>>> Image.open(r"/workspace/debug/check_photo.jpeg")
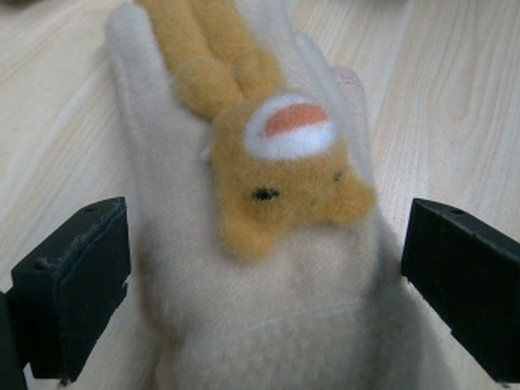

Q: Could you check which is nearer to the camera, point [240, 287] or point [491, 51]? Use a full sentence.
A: Point [240, 287] and point [491, 51] differ in depth, and the closer of them is point [240, 287].
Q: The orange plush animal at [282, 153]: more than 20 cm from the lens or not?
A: No.
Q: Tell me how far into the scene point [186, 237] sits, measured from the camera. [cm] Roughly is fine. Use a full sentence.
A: From where the picture was taken, point [186, 237] is about 9 cm away.
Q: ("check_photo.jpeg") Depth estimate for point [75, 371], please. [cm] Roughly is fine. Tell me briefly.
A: Measured from the camera, point [75, 371] is 7 cm away.
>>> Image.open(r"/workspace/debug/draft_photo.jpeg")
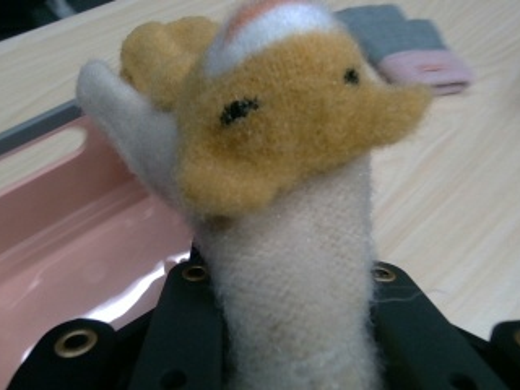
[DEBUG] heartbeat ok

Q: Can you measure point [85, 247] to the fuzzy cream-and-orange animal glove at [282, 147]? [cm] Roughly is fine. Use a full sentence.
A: The straight-line distance between point [85, 247] and the fuzzy cream-and-orange animal glove at [282, 147] is 23 cm.
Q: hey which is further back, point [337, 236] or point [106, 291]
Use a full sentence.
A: Seen from the camera, of point [337, 236] and point [106, 291] the further one is point [106, 291].
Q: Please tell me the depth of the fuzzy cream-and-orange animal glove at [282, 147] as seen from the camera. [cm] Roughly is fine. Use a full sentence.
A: By my estimate, the fuzzy cream-and-orange animal glove at [282, 147] is 6 cm from the camera.
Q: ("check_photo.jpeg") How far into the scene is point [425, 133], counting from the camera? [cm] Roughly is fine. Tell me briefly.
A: The image puts point [425, 133] at a depth of 17 cm.
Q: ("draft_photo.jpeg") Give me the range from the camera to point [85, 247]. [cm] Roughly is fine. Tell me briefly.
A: The z-distance from the camera to point [85, 247] is 25 cm.
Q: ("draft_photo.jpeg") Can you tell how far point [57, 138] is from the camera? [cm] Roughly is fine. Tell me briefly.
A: The image puts point [57, 138] at a depth of 30 cm.
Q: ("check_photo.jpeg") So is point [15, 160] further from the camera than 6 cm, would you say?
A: Yes.
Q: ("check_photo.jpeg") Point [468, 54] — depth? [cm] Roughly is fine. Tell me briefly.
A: The range from the camera to point [468, 54] is 19 cm.
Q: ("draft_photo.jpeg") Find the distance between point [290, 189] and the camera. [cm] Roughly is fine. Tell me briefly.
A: From the lens, point [290, 189] is about 6 cm away.
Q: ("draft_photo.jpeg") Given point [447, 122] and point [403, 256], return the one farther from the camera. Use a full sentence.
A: Given point [447, 122] and point [403, 256], the farther one from the lens is point [447, 122].
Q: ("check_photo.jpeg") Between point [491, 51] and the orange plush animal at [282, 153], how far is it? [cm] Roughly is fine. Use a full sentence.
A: Going straight from the orange plush animal at [282, 153] to point [491, 51] covers 17 cm.
